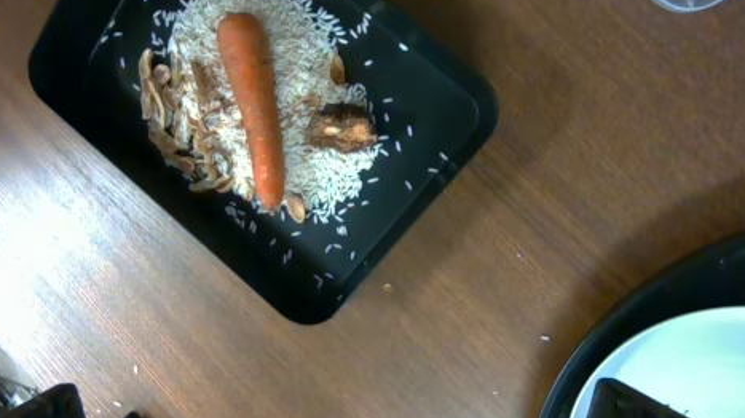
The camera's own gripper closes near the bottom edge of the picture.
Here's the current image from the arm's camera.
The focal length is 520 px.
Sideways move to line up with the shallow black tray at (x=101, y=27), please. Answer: 17.3 cm left.
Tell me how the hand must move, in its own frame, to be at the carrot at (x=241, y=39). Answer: 6.2 cm left, 3.6 cm up, 26.6 cm forward.
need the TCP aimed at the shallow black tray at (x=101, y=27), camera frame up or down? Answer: Up.
